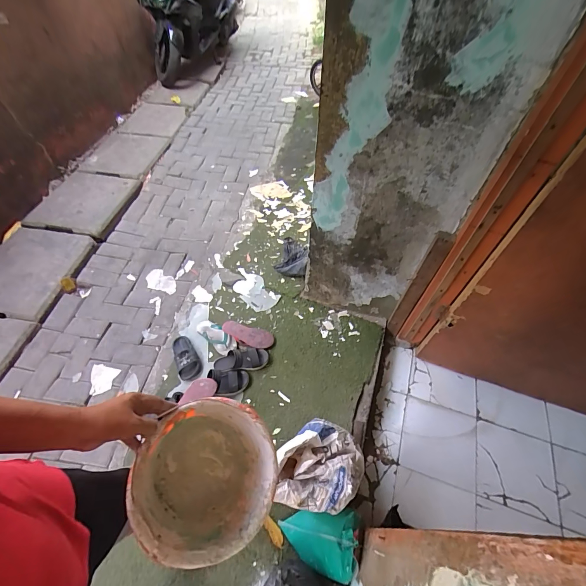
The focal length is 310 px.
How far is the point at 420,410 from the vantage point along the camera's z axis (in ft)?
4.67

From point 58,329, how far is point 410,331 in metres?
1.84

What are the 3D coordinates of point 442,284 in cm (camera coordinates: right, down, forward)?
(58.3, -3.4, 121.3)

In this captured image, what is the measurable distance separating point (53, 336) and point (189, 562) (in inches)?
64.83

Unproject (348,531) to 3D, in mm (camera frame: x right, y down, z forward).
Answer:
(170, 728, 951)

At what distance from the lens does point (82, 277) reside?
191.5 cm

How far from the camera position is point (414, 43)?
0.77m

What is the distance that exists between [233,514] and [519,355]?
1315 millimetres

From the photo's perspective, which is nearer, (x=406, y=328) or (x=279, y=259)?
(x=406, y=328)

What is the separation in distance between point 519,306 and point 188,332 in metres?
1.43

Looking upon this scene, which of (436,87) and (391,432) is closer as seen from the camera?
(436,87)

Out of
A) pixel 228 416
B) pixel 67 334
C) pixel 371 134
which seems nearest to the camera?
pixel 228 416

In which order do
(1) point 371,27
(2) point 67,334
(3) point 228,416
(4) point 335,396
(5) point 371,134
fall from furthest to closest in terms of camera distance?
1. (2) point 67,334
2. (4) point 335,396
3. (5) point 371,134
4. (1) point 371,27
5. (3) point 228,416

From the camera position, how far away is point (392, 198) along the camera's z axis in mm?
1066

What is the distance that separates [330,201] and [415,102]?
1.354ft

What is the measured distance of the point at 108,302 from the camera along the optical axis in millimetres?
1811

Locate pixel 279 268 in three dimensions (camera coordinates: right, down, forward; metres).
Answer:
(-0.079, -0.138, 1.778)

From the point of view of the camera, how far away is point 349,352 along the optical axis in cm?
148.3

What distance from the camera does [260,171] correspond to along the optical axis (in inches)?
106.55

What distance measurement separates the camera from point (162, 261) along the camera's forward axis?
2.00m

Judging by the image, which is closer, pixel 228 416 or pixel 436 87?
pixel 228 416

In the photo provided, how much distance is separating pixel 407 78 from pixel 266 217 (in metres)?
1.47

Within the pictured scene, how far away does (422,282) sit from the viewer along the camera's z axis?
126.9cm
